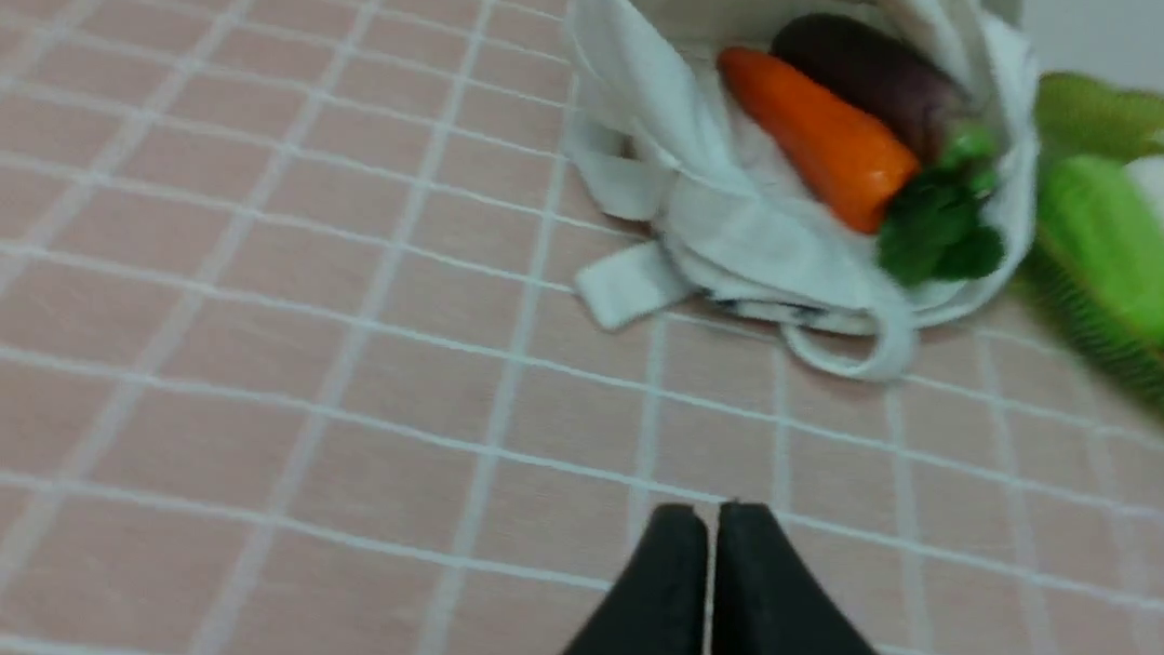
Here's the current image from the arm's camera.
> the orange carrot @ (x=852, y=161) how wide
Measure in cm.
3.2
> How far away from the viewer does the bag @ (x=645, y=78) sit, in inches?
11.3
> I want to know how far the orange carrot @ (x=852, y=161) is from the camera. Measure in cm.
39.5
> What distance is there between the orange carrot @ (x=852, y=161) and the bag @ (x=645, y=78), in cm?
13.4
